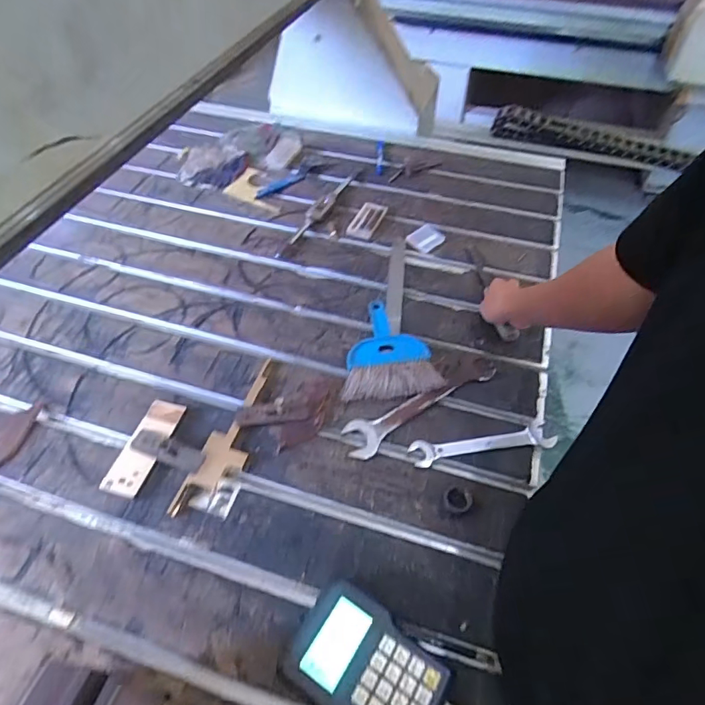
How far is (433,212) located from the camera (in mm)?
952

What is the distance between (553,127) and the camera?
6.588ft

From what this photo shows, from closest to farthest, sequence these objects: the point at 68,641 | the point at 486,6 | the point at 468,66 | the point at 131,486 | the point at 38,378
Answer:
the point at 68,641, the point at 131,486, the point at 38,378, the point at 486,6, the point at 468,66

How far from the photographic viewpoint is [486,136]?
2.09 m

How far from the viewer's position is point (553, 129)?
2008 millimetres

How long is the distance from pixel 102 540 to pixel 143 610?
0.10 m

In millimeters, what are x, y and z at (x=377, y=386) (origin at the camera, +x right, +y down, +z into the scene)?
(35, 49, 675)

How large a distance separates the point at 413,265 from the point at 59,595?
2.245 feet

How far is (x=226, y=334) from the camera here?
0.74 meters

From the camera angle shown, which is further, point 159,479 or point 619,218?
point 619,218

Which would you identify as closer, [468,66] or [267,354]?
[267,354]

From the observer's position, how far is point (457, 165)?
1.05m

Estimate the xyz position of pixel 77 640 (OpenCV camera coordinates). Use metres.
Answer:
(-0.284, 0.297, 0.490)

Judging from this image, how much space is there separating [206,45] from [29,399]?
2.267 ft

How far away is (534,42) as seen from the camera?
1842 millimetres

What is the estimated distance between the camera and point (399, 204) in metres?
0.96

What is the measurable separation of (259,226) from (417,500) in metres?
0.60

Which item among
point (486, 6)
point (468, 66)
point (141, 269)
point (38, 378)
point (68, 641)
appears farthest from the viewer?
point (468, 66)

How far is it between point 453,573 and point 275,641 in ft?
0.67

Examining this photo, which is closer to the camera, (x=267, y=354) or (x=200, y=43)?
(x=267, y=354)

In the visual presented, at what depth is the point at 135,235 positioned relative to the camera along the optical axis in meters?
0.89

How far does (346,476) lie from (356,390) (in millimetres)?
126

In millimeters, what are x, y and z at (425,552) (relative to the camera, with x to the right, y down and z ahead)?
(84, 230, 547)
